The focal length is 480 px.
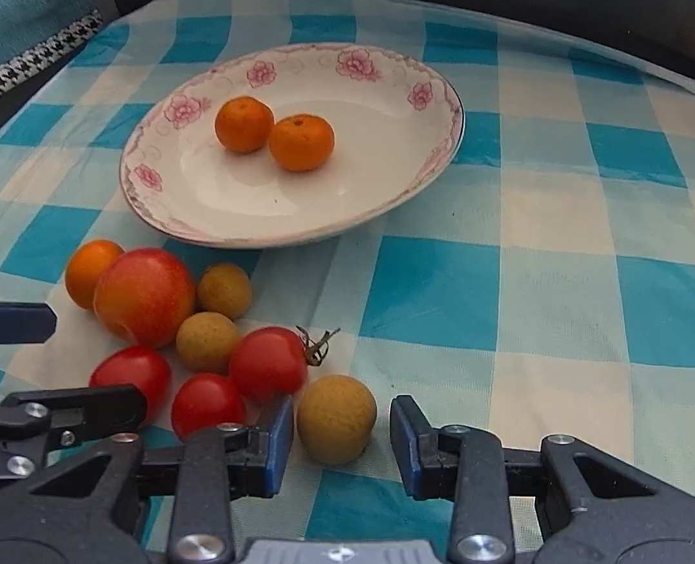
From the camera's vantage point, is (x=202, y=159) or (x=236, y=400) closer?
(x=236, y=400)

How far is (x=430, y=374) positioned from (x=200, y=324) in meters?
0.091

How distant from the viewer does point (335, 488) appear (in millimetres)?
157

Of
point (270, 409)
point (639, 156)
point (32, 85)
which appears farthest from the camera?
point (32, 85)

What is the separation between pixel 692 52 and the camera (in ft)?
0.854

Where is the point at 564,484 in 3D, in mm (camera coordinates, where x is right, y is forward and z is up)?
(37, 70, -34)

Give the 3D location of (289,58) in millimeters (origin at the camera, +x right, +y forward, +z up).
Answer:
(-38, 298, 151)

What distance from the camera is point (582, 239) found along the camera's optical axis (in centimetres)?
20.9

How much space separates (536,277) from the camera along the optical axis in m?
0.200

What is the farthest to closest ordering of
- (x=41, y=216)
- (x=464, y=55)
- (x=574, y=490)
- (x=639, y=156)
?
1. (x=464, y=55)
2. (x=41, y=216)
3. (x=639, y=156)
4. (x=574, y=490)

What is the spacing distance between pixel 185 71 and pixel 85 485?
362mm

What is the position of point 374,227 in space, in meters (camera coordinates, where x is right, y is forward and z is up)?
(0.013, 0.231, 0.026)

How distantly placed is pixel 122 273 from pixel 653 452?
0.717 feet

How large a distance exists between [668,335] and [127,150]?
283mm

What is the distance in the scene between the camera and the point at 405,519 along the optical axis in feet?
0.479

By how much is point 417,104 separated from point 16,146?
1.034ft

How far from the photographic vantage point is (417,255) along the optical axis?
218mm

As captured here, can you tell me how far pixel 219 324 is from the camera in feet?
0.597

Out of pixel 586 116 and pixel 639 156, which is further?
pixel 586 116

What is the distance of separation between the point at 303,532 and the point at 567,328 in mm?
129

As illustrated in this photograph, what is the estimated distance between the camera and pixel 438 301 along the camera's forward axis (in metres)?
0.201

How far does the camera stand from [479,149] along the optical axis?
25.9 cm

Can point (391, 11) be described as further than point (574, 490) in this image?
Yes
